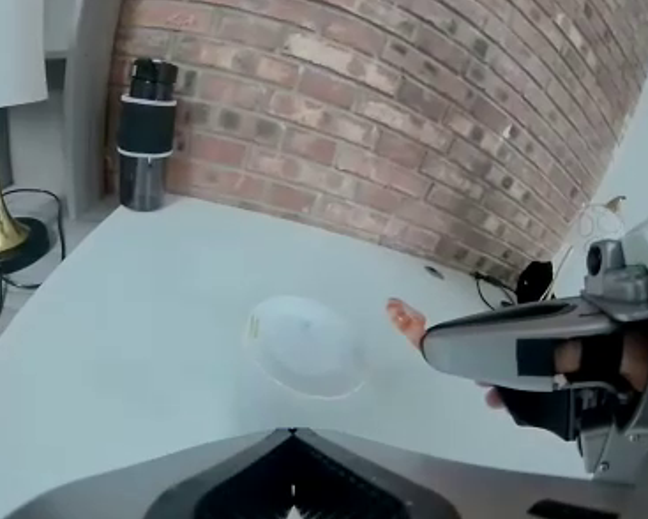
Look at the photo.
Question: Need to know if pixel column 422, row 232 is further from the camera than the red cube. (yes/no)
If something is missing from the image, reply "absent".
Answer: absent

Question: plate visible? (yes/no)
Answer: yes

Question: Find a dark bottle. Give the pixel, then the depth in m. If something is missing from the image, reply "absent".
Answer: column 143, row 131, 0.341 m

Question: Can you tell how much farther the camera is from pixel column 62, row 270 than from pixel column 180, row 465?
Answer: Measured from the camera, pixel column 62, row 270 sits behind pixel column 180, row 465 by 0.178 m.

